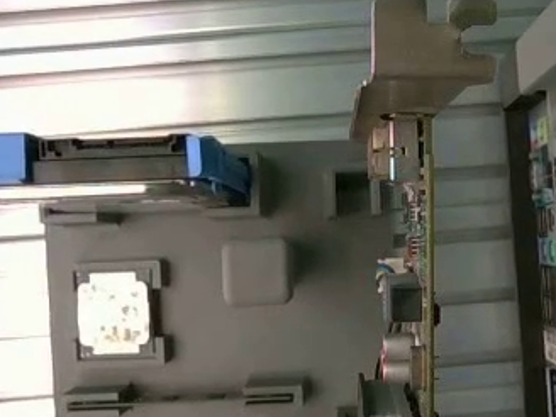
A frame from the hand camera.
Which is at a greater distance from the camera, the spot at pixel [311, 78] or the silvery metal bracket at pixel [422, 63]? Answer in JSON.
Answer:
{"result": "spot at pixel [311, 78]"}
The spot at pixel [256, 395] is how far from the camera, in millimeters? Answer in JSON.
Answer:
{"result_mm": 399}
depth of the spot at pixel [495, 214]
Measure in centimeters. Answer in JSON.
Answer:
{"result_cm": 41.5}
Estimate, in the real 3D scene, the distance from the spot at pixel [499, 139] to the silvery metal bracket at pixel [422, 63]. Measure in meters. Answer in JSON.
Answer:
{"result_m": 0.306}
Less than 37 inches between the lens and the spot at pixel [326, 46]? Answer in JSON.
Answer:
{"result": true}
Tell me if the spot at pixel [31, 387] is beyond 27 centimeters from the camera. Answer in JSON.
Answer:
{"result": true}
